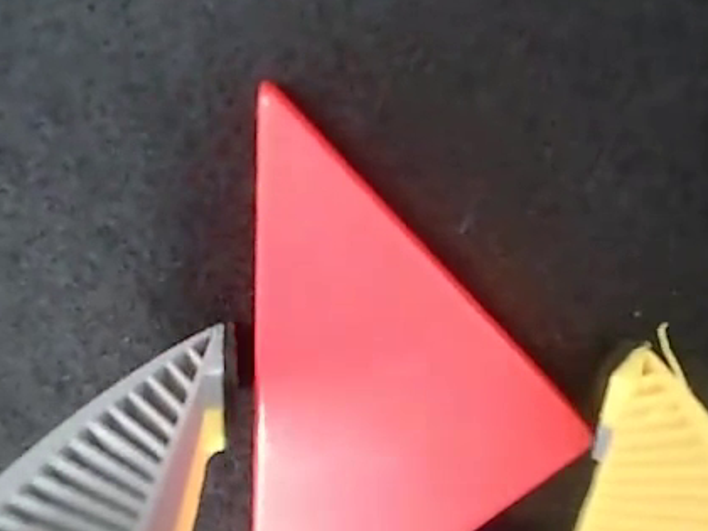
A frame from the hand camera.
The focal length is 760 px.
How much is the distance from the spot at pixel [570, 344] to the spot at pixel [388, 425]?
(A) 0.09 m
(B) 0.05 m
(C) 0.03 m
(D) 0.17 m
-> (C) 0.03 m
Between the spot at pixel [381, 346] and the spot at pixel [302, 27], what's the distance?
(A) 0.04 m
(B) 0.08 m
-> (A) 0.04 m
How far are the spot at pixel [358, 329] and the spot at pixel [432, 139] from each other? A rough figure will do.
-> 0.03 m
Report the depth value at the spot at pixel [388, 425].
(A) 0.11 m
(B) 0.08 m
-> (A) 0.11 m
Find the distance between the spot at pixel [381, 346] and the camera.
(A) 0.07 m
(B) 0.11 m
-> (B) 0.11 m
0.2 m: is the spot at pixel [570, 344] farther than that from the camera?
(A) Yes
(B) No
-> (B) No
